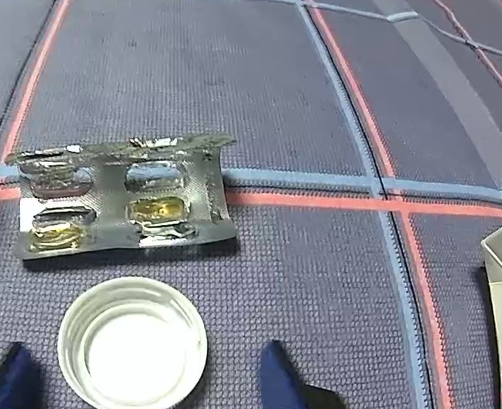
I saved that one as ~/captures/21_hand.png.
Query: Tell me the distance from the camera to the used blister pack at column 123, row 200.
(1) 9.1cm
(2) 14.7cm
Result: (2)
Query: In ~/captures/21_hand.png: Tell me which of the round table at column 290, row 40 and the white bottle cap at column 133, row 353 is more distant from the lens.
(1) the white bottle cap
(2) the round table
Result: (2)
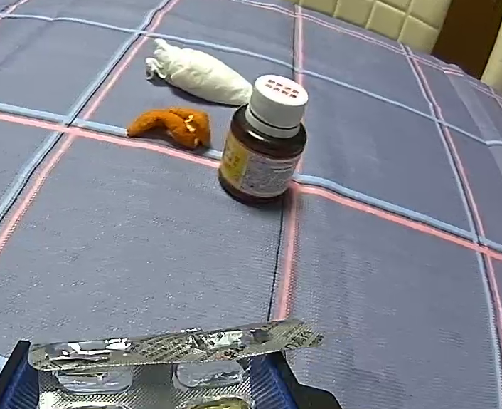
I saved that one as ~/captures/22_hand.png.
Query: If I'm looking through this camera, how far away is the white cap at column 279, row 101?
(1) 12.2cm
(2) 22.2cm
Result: (2)
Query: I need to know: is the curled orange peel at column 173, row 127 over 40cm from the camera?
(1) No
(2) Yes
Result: (1)
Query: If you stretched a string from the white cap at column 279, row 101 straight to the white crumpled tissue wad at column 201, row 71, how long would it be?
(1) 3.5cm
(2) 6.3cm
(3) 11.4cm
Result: (3)
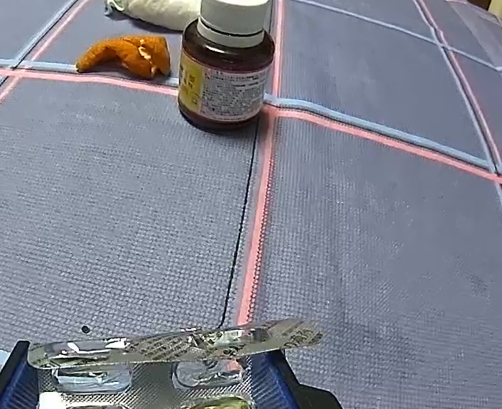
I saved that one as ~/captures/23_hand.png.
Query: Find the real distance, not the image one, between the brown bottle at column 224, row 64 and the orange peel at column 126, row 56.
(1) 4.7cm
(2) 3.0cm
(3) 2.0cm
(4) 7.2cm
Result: (4)
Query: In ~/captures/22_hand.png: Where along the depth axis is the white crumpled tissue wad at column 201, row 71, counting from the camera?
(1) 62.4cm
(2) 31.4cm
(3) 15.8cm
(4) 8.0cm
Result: (2)
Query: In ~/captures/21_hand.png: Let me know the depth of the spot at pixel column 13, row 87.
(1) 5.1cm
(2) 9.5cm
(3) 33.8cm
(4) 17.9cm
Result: (4)
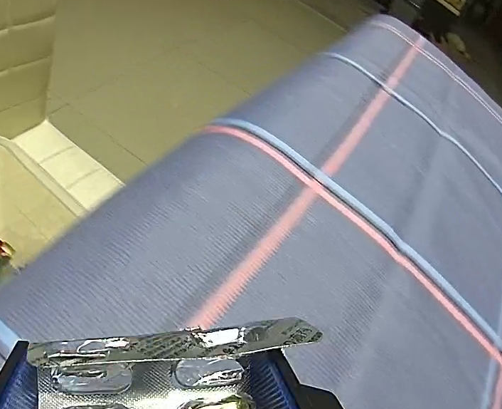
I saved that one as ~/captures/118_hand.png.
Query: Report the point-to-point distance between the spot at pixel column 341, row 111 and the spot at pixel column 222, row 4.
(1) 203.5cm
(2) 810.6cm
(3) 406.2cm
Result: (1)
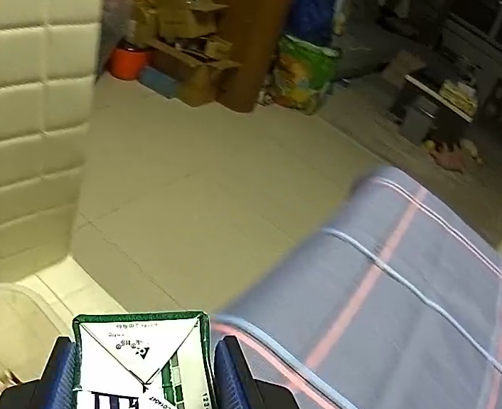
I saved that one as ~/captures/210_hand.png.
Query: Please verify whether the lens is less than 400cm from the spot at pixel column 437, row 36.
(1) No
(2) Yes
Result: (1)
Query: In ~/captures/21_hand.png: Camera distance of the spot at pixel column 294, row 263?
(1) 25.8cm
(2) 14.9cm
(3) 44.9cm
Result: (2)
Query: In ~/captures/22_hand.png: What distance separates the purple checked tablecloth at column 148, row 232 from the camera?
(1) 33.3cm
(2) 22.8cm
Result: (2)
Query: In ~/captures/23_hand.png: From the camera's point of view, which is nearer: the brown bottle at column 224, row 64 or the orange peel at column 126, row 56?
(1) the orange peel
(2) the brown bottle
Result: (2)
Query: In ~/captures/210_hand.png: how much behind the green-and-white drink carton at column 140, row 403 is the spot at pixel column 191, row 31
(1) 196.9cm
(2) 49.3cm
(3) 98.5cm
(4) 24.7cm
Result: (1)
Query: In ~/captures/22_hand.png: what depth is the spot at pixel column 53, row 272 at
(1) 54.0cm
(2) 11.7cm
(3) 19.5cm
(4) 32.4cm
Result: (3)
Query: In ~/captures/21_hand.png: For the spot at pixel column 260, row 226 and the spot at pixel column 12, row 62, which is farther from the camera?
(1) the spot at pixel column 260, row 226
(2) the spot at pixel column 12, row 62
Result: (2)
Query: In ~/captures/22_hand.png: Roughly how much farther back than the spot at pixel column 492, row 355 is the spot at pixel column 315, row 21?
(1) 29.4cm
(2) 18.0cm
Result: (1)
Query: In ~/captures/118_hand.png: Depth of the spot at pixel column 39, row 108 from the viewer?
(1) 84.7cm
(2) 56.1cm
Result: (2)
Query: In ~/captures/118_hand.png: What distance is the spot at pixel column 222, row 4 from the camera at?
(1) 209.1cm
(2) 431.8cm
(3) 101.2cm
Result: (1)
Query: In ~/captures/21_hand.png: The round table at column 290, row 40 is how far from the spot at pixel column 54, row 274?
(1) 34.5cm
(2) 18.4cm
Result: (2)
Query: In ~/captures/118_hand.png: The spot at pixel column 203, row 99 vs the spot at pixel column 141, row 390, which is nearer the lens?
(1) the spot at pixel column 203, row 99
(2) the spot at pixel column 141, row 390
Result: (2)
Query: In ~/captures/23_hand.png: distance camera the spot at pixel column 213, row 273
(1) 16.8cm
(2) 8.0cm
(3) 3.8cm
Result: (1)
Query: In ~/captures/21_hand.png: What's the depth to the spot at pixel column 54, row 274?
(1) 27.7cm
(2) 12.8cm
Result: (2)
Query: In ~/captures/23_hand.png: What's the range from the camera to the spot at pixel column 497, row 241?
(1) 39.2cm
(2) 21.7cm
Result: (2)
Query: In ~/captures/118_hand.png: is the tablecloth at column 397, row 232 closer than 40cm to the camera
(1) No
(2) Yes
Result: (2)
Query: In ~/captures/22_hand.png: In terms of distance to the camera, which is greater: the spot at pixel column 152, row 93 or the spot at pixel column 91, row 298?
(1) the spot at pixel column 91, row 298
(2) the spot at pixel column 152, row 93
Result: (2)
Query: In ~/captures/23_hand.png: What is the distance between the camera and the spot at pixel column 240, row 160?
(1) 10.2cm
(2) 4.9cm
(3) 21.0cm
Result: (3)
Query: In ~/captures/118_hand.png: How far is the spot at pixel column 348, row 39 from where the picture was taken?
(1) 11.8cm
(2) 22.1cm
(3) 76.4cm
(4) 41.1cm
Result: (4)
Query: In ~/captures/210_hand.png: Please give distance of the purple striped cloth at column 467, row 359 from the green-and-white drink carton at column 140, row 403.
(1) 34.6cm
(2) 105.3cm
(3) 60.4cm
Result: (1)
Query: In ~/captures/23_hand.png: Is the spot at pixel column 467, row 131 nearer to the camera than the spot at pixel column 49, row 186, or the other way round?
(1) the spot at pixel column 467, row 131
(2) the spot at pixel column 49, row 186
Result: (2)
